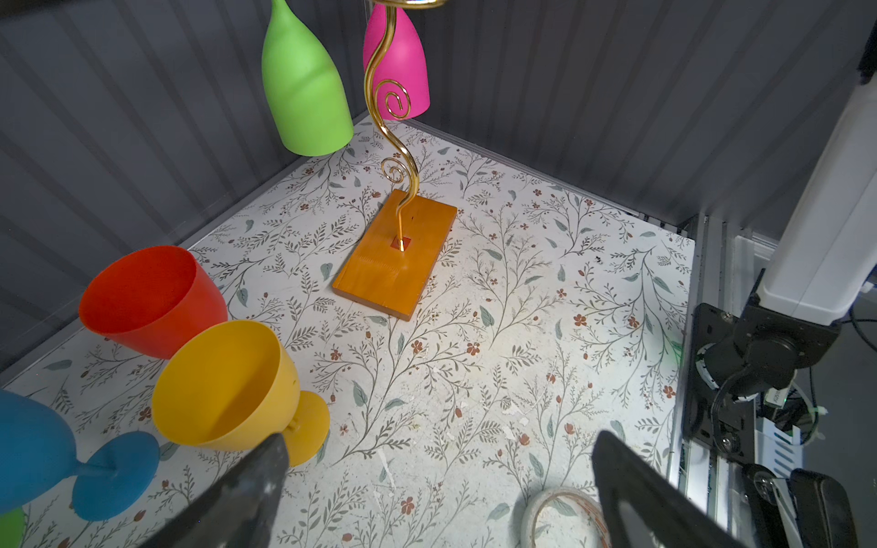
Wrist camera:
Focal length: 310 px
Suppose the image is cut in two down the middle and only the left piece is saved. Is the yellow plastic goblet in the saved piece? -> yes
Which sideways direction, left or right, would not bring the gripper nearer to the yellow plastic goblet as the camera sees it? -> right
